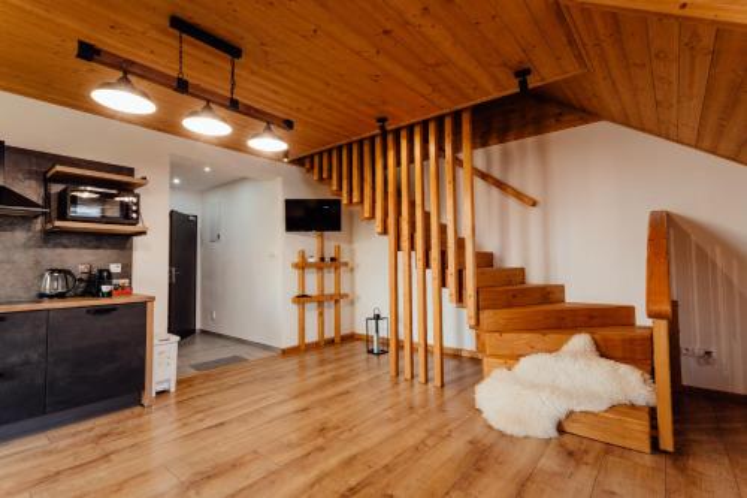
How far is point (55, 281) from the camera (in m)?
3.02
